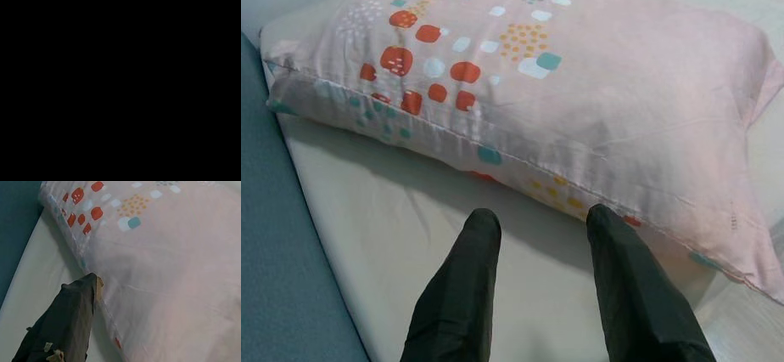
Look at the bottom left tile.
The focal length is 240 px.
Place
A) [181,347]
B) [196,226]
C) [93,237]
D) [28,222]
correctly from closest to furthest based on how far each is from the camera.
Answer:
[181,347]
[196,226]
[93,237]
[28,222]

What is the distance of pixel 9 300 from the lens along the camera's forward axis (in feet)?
1.789

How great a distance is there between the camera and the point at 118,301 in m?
0.336

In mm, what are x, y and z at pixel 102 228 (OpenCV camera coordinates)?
(-30, -71, 406)

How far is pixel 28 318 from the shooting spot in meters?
0.506

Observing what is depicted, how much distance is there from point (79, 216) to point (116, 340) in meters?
0.251

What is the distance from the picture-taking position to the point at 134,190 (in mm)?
433

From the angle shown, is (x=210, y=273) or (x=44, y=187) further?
(x=44, y=187)

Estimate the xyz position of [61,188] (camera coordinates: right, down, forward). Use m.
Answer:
(-0.133, -0.185, 0.552)

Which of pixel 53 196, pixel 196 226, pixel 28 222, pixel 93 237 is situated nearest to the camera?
pixel 196 226

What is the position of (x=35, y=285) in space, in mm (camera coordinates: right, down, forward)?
(-184, 29, 558)

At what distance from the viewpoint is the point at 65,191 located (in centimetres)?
53.8

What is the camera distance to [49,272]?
0.574 metres

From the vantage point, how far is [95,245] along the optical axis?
398mm

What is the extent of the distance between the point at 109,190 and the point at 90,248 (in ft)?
0.425

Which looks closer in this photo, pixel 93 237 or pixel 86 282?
pixel 86 282

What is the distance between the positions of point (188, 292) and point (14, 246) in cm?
46.6

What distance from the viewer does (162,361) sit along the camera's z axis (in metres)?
0.278

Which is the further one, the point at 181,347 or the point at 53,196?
the point at 53,196

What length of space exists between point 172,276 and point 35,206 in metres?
0.537

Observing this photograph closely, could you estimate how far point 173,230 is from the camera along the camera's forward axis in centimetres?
34.9

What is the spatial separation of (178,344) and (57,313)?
228mm

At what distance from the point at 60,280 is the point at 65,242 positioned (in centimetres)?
12.2
